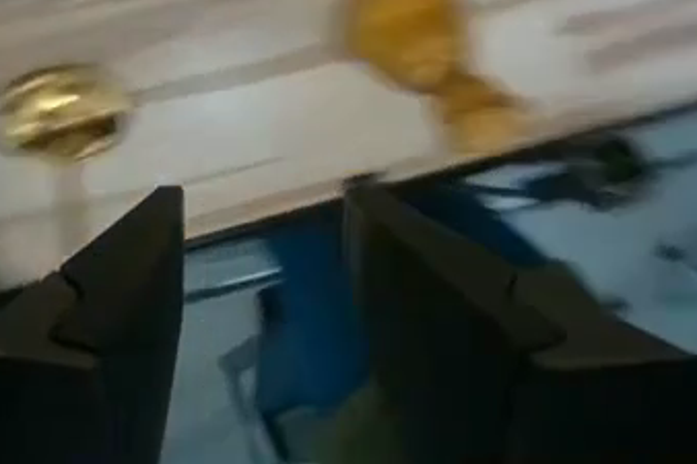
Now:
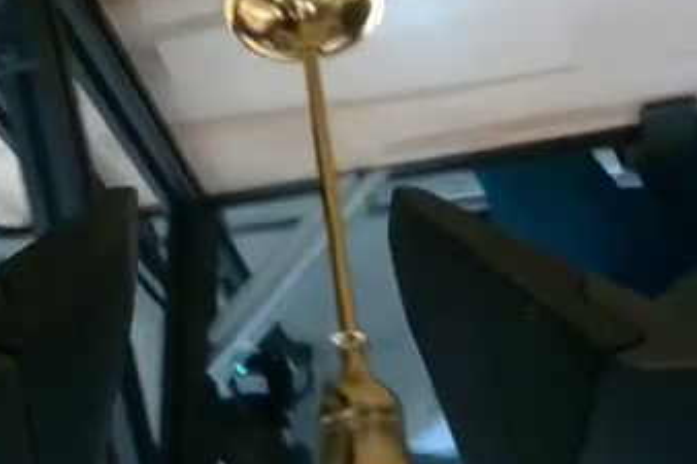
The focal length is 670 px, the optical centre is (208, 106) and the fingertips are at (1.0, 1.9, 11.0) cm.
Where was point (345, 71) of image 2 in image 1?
[103, 170]
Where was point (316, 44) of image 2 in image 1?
[78, 150]
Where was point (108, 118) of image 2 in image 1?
out of view
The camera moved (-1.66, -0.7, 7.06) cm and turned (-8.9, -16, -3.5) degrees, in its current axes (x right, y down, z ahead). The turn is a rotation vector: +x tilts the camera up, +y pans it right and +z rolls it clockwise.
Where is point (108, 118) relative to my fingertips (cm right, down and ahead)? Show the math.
Match in image 1: out of view, so can't triangulate
Depth by eye ≈ 34.0 cm
Right of the camera = (x − centre x) × depth / focal length = (108 − 208) × 34.0 / 670 = -5.1 cm
Down from the camera = (y − centre y) × depth / focal length = (118 − 106) × 34.0 / 670 = 0.6 cm
Offset = (right, down, depth) − fingertips = (-5.1, 0.6, 34.0) − (1.0, 1.9, 11.0) = (-6.1, -1.3, 23.0) cm
Would closing now pinch that exact spot? no
